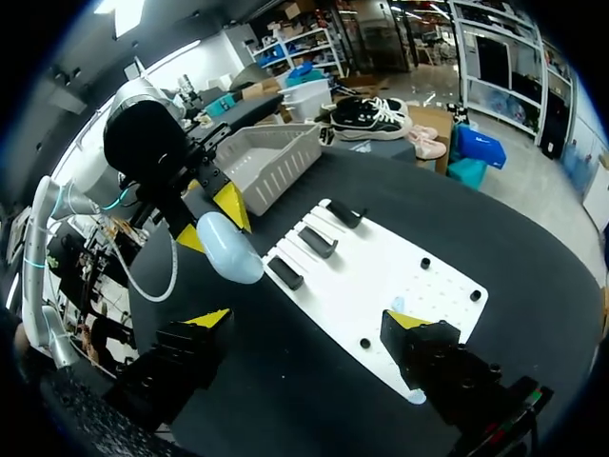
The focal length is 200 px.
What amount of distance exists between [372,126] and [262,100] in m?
1.097

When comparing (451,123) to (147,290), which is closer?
(147,290)

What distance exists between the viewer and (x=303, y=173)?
42.9 cm

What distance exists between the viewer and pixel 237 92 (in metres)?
1.965

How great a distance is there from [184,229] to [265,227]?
9.26 inches

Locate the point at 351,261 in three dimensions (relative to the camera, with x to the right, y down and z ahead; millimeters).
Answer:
(57, 30, 262)

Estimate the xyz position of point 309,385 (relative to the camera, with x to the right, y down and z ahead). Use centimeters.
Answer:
(0.1, 17.3, 19.2)

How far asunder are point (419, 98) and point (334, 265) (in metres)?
3.190

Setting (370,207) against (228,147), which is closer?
(370,207)

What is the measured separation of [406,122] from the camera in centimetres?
55.1

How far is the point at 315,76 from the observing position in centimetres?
190.9

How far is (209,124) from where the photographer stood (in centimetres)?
132.5

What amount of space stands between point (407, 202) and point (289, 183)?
0.240 meters

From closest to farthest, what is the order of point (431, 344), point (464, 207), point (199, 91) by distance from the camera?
point (431, 344) → point (464, 207) → point (199, 91)

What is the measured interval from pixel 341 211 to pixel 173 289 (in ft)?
1.246

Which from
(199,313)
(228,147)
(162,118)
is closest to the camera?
(162,118)

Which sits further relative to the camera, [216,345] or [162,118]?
[162,118]

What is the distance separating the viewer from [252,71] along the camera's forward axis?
9.242 ft

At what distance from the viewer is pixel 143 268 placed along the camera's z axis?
0.464 meters

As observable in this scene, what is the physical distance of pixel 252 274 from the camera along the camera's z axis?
0.402 ft

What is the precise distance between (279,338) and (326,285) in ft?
0.313

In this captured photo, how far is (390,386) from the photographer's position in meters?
0.159

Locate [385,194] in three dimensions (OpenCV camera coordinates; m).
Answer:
(0.131, -0.076, 0.318)
